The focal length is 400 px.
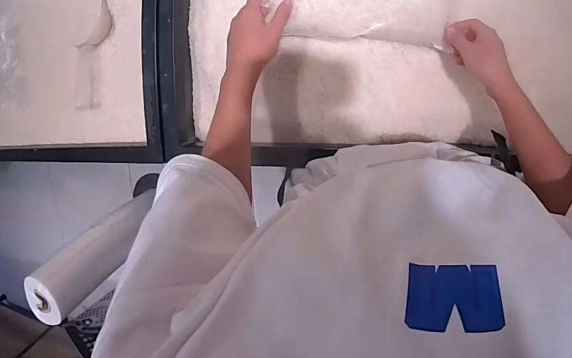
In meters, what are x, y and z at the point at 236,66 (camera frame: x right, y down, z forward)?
(-0.061, -0.129, 0.456)

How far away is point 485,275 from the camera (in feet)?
0.66

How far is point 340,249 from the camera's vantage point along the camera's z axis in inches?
9.21

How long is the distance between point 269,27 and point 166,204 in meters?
0.28

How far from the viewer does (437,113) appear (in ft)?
1.85

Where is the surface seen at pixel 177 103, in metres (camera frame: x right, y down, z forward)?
(-0.170, -0.114, 0.601)

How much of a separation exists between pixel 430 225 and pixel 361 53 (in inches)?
13.66

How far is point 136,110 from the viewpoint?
2.181 ft

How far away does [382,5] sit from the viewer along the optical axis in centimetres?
47.6

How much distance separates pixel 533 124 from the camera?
1.241ft

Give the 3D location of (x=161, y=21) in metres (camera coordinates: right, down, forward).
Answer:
(-0.197, -0.234, 0.559)

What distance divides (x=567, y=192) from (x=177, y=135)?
536 mm

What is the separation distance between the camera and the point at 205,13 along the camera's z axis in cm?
57.7

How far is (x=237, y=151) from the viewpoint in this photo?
437mm

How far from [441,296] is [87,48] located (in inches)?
27.83

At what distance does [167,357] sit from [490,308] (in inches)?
6.55

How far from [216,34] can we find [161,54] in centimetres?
9.0

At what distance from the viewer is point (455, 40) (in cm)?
46.9
